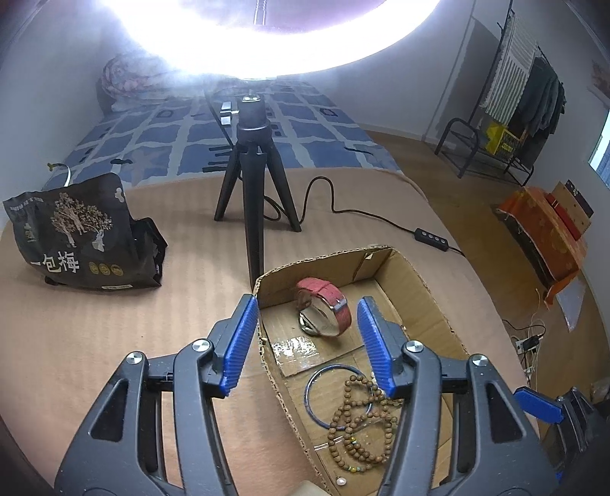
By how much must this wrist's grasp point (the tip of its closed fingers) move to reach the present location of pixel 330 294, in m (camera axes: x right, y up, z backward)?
(0.022, -0.012, -0.072)

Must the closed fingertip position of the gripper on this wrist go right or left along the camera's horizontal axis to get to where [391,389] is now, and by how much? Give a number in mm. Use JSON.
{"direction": "right", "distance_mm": 28}

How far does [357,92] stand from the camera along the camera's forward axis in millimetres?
1356

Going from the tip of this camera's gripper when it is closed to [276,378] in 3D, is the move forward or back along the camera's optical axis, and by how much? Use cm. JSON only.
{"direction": "forward", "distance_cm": 3.3}

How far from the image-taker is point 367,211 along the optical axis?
1.298ft

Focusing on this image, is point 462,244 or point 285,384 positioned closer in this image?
point 285,384

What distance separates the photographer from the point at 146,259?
8.17 inches

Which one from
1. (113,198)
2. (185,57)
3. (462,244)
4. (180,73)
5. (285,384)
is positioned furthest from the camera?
(462,244)

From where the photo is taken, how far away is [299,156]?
19.60 inches

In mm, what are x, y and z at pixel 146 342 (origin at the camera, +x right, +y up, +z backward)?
(-171, -109, -191)

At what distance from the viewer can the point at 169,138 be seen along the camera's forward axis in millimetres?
483

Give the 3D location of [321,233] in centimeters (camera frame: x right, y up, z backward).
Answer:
(2.3, 1.0, -34.3)

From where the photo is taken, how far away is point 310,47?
4.90 inches

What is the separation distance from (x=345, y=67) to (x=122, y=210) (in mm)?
1557

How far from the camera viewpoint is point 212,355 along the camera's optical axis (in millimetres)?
72

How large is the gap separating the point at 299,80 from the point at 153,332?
141.1 cm

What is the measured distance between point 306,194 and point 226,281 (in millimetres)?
204

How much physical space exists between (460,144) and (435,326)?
7.811ft

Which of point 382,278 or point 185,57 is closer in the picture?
point 185,57

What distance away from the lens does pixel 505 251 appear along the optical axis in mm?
980

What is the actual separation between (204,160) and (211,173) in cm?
7.1

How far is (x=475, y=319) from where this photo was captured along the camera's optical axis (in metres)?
0.280

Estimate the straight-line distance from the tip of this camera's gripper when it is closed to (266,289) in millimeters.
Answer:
95

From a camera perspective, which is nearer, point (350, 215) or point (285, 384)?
point (285, 384)

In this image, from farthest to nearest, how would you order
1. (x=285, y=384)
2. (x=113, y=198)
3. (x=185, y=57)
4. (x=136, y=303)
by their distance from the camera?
(x=136, y=303) → (x=285, y=384) → (x=113, y=198) → (x=185, y=57)

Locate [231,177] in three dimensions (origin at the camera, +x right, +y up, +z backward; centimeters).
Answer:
(-8.5, 7.2, -25.1)

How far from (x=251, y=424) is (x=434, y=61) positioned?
2.090m
